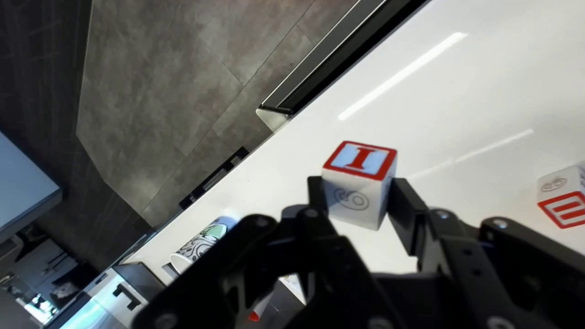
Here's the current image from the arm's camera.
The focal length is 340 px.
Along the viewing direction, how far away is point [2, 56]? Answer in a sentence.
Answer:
Point [2, 56] sits about 8.9 feet away.
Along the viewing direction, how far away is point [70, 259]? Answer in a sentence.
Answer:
Point [70, 259] sits about 16.8 feet away.
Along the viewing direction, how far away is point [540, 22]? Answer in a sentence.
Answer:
Point [540, 22] sits about 0.7 feet away.
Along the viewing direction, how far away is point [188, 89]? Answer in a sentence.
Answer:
Point [188, 89] sits about 5.9 feet away.
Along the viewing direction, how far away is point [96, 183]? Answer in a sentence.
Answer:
Point [96, 183] sits about 11.4 feet away.
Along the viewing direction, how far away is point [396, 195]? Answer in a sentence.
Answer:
Point [396, 195] sits about 0.5 feet away.
